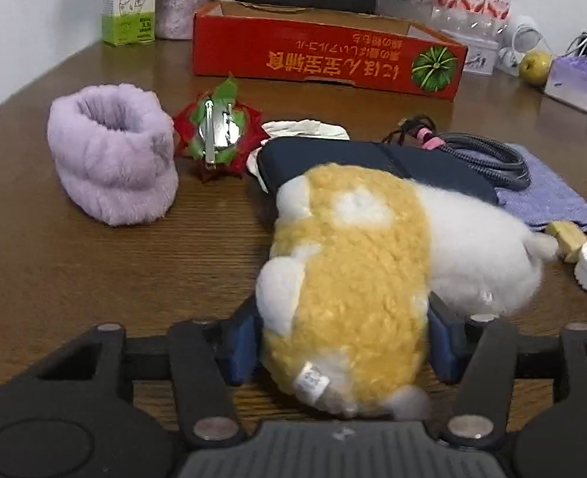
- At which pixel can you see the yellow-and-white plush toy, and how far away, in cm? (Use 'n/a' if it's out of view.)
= (x=346, y=248), 13.0 cm
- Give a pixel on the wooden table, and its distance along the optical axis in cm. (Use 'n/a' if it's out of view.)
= (x=25, y=272), 18.3 cm
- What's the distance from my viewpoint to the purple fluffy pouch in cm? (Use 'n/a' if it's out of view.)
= 19.6
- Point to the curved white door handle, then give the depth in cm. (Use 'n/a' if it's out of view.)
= n/a
